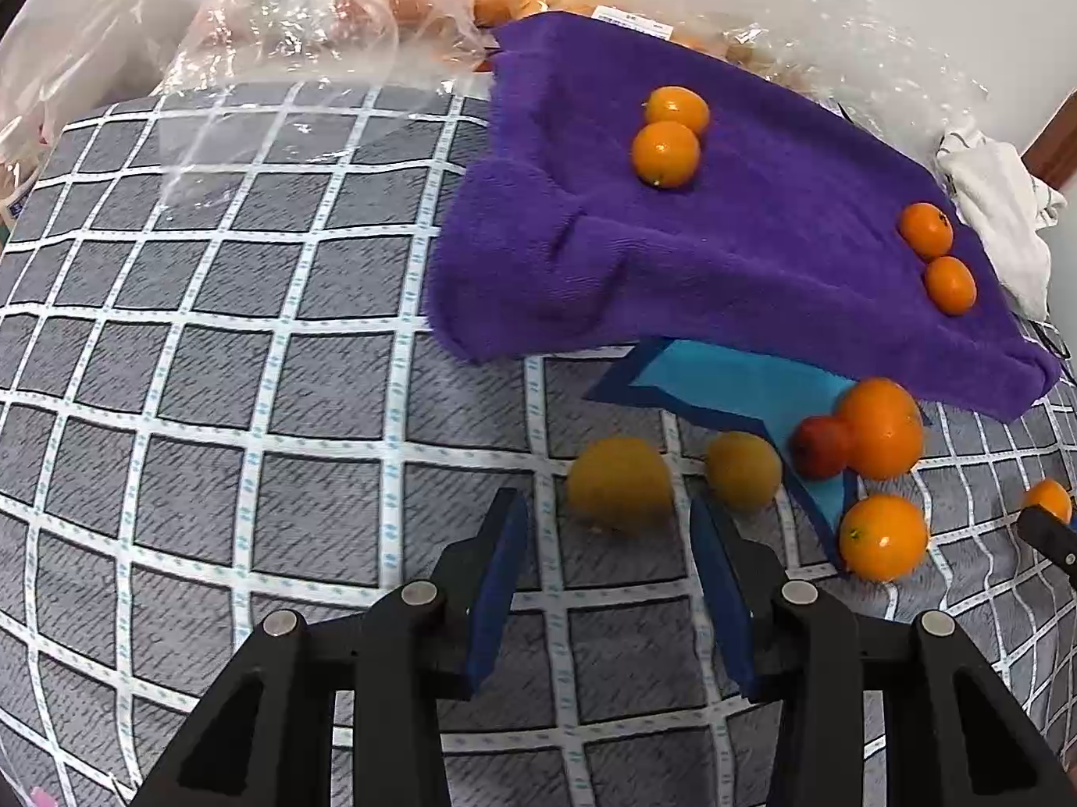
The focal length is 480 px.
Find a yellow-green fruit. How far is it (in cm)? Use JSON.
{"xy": [618, 480], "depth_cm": 12.2}
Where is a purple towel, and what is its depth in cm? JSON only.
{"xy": [813, 283], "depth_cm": 16.1}
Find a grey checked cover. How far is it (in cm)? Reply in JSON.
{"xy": [232, 421], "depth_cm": 10.6}
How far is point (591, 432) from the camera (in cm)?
14.5
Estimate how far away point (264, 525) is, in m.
0.098
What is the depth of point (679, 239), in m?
0.142
